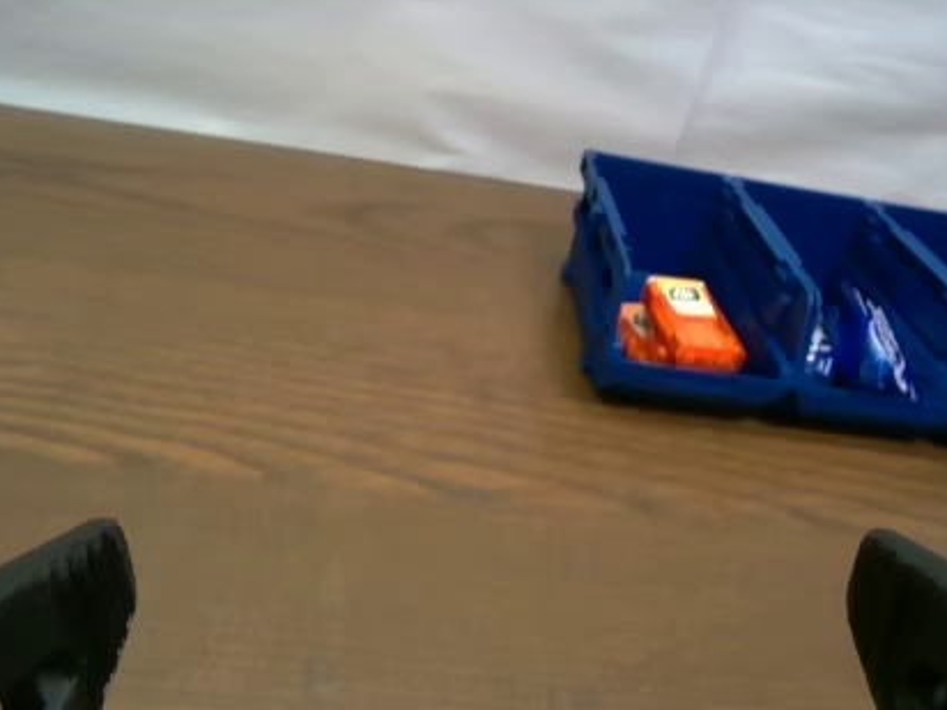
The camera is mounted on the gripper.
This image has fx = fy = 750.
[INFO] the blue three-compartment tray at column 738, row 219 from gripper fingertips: 38.9cm.
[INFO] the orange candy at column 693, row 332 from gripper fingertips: 30.8cm.
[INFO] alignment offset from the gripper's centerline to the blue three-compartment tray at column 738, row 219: Right by 13.3cm; down by 8.2cm.
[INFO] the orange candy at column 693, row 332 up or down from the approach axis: Down.
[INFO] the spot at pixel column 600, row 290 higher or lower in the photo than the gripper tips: Higher.
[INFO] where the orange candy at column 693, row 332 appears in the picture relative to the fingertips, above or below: Above.
